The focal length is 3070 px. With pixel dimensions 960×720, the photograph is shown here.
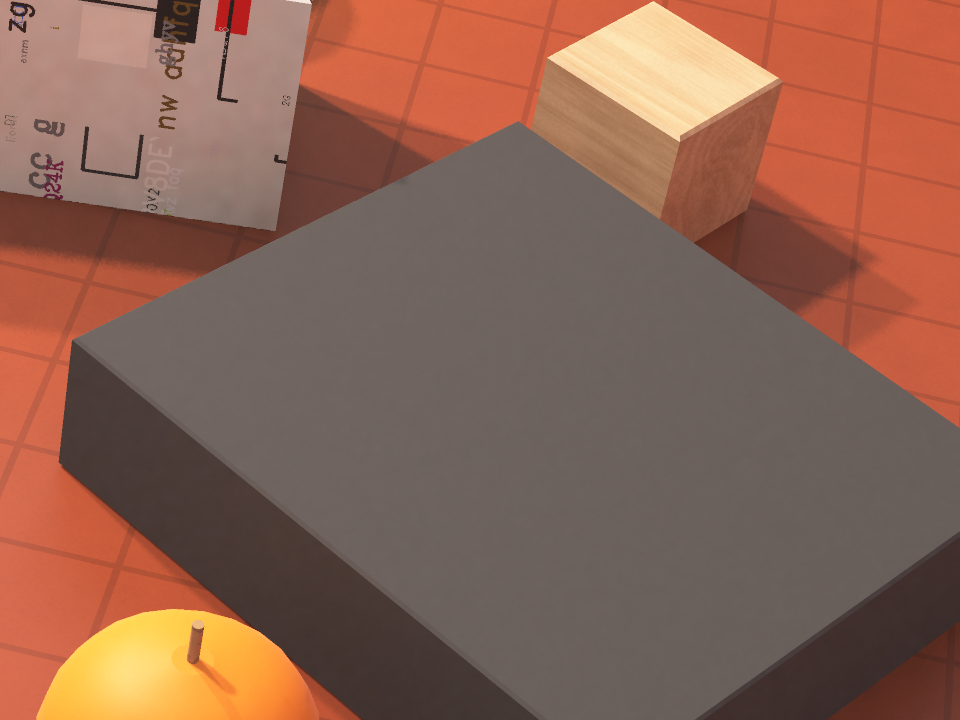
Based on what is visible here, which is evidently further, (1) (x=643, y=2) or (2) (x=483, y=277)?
(1) (x=643, y=2)

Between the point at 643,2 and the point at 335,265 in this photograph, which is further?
the point at 643,2

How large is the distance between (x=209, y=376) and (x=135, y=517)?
0.132ft

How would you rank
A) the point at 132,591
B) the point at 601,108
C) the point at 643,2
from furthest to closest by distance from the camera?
the point at 643,2
the point at 601,108
the point at 132,591

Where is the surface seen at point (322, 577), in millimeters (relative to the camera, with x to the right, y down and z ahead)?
(-35, 48, 680)

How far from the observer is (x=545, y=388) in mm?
727

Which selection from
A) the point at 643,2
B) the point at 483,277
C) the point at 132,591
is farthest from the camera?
the point at 643,2

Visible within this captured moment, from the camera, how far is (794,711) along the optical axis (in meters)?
0.695

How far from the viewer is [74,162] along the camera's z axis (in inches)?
31.76

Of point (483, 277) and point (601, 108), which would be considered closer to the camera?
point (483, 277)

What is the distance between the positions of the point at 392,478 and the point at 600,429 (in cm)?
5.5

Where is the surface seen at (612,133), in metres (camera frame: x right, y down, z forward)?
(0.035, -0.060, 0.820)

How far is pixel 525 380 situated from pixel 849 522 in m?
0.083

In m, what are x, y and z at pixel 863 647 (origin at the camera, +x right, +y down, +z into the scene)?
(0.088, 0.066, 0.706)

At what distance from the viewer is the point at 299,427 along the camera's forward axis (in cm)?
70.2

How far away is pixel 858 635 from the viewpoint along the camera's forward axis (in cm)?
69.8

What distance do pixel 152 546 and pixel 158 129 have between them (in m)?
0.129

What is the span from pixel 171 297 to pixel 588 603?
13.1 cm

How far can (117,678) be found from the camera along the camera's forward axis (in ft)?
2.025

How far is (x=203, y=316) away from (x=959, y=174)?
270 mm

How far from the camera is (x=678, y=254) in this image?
0.776 metres

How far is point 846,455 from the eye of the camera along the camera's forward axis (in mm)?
727

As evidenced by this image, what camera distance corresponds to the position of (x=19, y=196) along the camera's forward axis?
0.814 m
